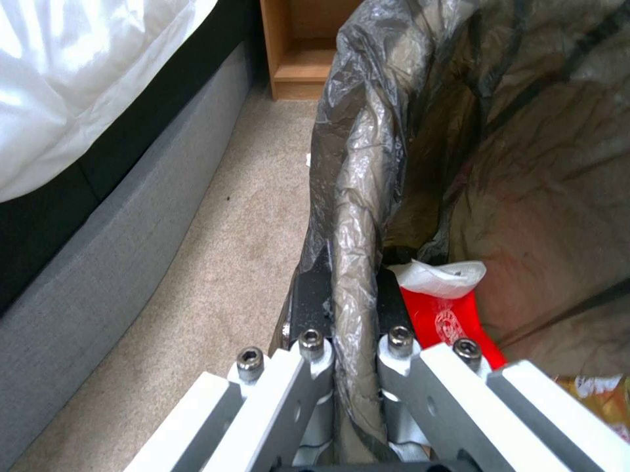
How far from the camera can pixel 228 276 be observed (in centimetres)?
75.4

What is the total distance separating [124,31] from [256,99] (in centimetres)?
68.4

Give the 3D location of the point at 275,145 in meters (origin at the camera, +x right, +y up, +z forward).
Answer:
(-0.124, 0.223, 1.038)

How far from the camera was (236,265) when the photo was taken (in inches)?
30.31

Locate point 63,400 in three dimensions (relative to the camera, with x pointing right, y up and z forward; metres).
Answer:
(-0.478, -0.234, 0.607)

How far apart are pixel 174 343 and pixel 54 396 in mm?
211

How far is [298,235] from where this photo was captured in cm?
80.4

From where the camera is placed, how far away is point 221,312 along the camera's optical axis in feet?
2.302

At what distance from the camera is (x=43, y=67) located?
44.3 cm

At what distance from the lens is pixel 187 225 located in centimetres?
83.9

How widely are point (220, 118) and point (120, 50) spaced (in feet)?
1.452

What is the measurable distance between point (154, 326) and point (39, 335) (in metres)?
0.197

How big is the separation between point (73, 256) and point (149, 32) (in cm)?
33.3

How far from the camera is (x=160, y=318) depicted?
27.65 inches

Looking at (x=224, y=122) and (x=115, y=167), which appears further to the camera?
(x=224, y=122)

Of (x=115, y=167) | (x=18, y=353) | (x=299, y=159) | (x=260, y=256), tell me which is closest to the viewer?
(x=18, y=353)

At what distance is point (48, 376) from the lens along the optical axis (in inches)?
22.39

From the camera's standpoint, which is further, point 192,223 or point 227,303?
point 192,223

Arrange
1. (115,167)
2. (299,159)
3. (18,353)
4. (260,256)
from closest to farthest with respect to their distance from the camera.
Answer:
(18,353), (115,167), (260,256), (299,159)

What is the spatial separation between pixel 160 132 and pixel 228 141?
13.36 inches

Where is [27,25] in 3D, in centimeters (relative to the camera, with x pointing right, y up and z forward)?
(-38.3, 21.2, 42.7)

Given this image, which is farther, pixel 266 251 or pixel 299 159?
pixel 299 159

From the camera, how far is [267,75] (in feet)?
4.323
